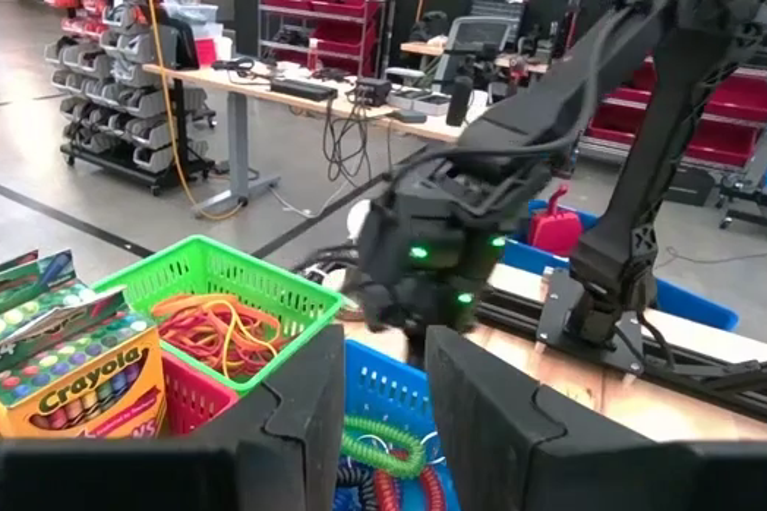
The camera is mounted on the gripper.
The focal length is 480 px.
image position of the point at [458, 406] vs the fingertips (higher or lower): Lower.
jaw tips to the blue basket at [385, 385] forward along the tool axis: 155 mm.
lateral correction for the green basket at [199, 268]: Left.
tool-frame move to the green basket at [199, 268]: Left: 135 mm; down: 83 mm; forward: 282 mm.
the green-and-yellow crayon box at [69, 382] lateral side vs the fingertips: Left.
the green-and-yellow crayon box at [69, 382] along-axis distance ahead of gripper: 80 mm.
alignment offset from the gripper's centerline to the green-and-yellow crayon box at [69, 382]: Left: 131 mm; down: 62 mm.
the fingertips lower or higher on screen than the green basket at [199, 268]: Lower.
